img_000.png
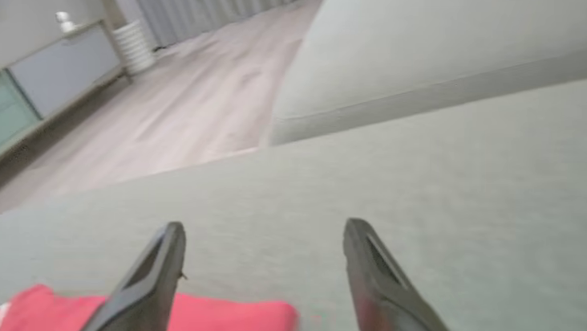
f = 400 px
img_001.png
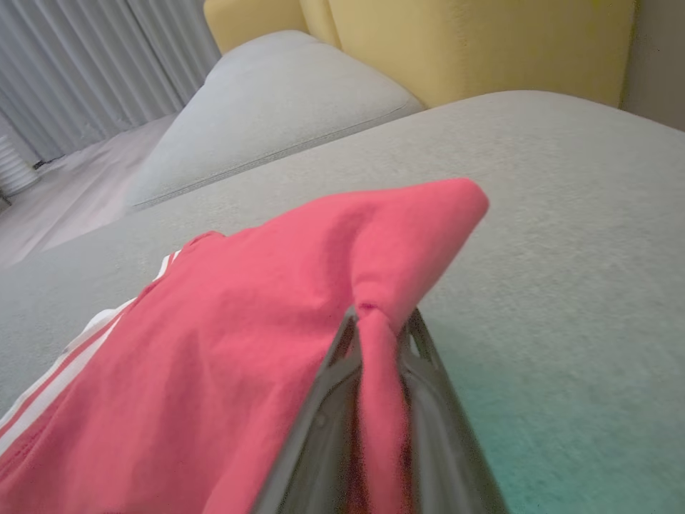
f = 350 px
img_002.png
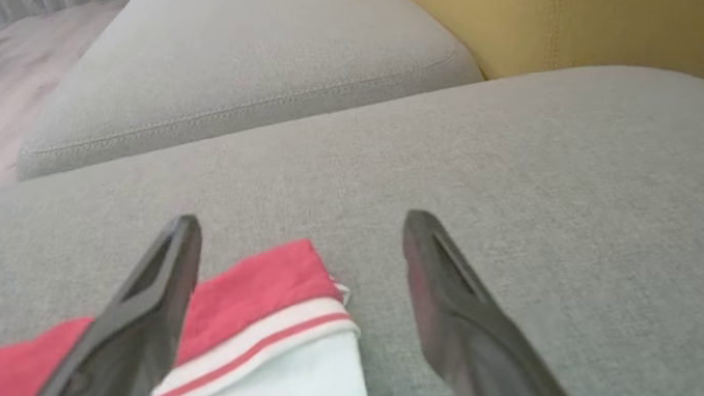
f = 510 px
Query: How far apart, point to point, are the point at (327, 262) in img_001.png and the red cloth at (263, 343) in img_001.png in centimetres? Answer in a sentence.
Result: The direct distance between the point at (327, 262) in img_001.png and the red cloth at (263, 343) in img_001.png works out to 3.0 cm.
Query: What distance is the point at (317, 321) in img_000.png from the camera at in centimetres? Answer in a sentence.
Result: By my estimate, the point at (317, 321) in img_000.png is 17.9 cm from the camera.
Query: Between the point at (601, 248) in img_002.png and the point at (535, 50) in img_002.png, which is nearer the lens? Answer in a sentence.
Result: Of the point at (535, 50) in img_002.png and the point at (601, 248) in img_002.png, the one in front from the camera's view is the point at (601, 248) in img_002.png.
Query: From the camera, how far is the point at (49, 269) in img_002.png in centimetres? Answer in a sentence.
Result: The picture puts the point at (49, 269) in img_002.png at a depth of 25.7 cm.
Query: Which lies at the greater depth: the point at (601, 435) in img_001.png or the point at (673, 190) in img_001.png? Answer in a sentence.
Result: Between the point at (601, 435) in img_001.png and the point at (673, 190) in img_001.png, the more distant from the lens is the point at (673, 190) in img_001.png.
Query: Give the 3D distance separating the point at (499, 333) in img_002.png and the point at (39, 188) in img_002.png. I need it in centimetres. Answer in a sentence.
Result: The point at (499, 333) in img_002.png and the point at (39, 188) in img_002.png sit about 37.1 cm from each other.
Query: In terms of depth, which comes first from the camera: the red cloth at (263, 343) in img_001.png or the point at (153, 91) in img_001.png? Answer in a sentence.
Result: Between the red cloth at (263, 343) in img_001.png and the point at (153, 91) in img_001.png, the one more in the foreground is the red cloth at (263, 343) in img_001.png.
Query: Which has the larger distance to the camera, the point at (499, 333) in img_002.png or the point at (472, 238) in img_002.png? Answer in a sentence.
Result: Measured from the camera, the farther of the point at (499, 333) in img_002.png and the point at (472, 238) in img_002.png is the point at (472, 238) in img_002.png.
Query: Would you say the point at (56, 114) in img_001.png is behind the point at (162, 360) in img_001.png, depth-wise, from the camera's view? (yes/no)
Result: yes
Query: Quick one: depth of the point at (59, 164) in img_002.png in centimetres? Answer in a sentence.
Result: The picture puts the point at (59, 164) in img_002.png at a depth of 52.8 cm.
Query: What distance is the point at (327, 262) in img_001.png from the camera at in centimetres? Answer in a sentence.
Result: The distance between the camera and the point at (327, 262) in img_001.png comes out to 10.8 cm.
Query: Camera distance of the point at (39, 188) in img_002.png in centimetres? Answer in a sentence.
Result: The picture puts the point at (39, 188) in img_002.png at a depth of 35.2 cm.
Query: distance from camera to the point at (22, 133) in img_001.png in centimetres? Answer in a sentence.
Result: Seen from the camera, the point at (22, 133) in img_001.png lies at a depth of 332.7 cm.
